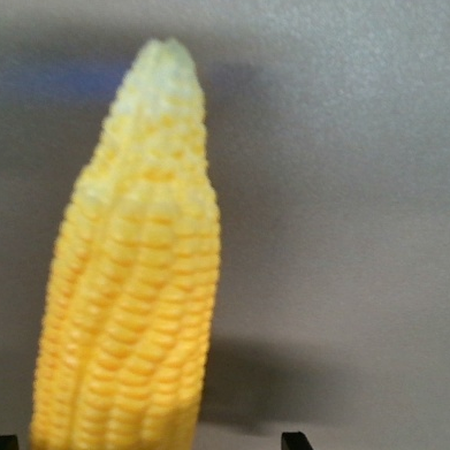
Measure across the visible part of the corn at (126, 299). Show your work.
Physical size ~ 4.0 cm
Opposite edges: (47, 288), (212, 311)
Apparent size = sqrt((212 - 47)**2 + (311 - 288)**2) = 167 px
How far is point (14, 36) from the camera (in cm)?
11.2
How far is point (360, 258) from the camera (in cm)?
13.3
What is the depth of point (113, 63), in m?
0.113
